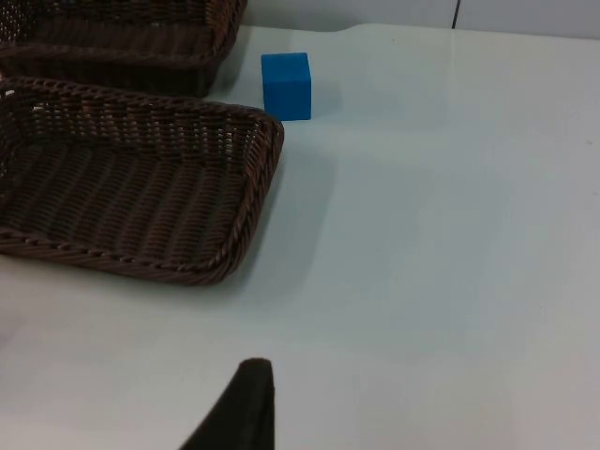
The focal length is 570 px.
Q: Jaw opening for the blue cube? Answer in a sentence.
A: For the blue cube, the width is 4.9 cm.
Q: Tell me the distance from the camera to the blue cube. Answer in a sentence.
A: The camera sees the blue cube at a depth of 57.1 cm.
